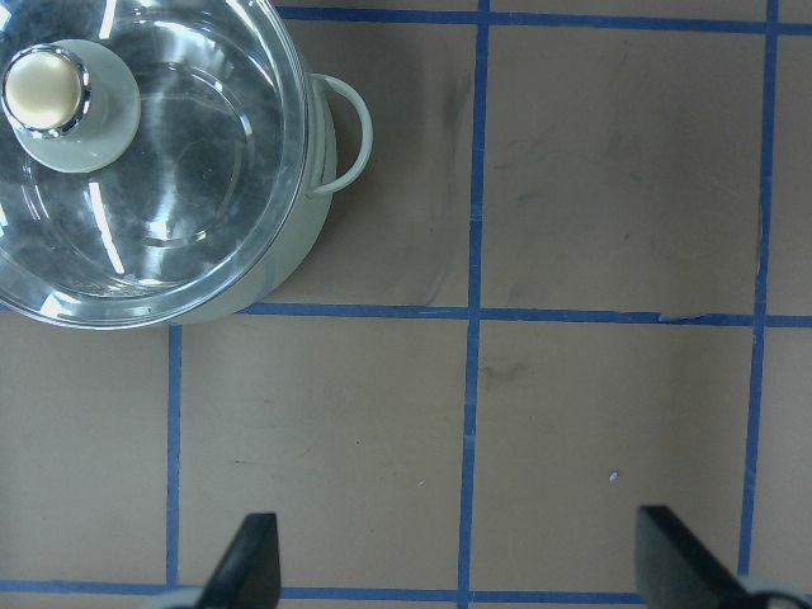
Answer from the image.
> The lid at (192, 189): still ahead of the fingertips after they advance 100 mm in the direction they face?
Yep.
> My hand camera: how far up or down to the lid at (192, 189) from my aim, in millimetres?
Jog 112 mm up.
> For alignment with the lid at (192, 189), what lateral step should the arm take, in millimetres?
That's 151 mm to the left.
